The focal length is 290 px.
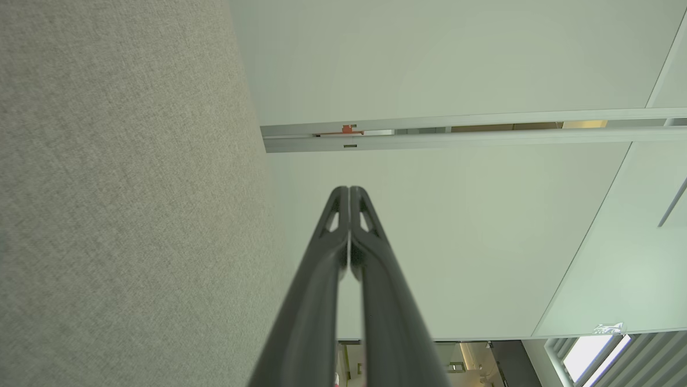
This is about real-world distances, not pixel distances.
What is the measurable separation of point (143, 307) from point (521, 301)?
1.249 m

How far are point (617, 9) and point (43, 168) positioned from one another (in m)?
0.919

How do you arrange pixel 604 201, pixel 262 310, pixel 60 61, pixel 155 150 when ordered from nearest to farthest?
pixel 60 61
pixel 155 150
pixel 262 310
pixel 604 201

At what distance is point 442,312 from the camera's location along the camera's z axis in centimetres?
113.1

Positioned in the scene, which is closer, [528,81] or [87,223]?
[87,223]

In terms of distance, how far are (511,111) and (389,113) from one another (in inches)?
11.79

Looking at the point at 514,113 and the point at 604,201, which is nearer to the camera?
the point at 514,113

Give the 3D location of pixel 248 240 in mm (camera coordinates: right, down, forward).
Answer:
(-117, 57, 348)

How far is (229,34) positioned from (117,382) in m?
0.336

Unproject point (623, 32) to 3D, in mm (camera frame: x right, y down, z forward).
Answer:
(615, -351, 574)

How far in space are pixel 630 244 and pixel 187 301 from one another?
4.225 ft

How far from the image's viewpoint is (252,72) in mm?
656

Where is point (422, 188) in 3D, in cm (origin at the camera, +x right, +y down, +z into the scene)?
(22.8, -1.6, 81.2)

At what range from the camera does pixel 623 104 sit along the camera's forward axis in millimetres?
663

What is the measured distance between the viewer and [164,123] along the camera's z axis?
0.202 meters

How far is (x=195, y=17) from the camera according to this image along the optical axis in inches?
9.62

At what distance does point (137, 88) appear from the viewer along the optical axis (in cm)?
17.7

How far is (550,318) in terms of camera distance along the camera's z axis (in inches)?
44.86

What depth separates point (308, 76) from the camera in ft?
2.158

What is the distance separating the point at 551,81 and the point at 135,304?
84.4 centimetres

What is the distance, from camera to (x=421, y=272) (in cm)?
100.5

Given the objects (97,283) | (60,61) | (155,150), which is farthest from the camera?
(155,150)

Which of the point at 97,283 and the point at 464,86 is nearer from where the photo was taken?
the point at 97,283
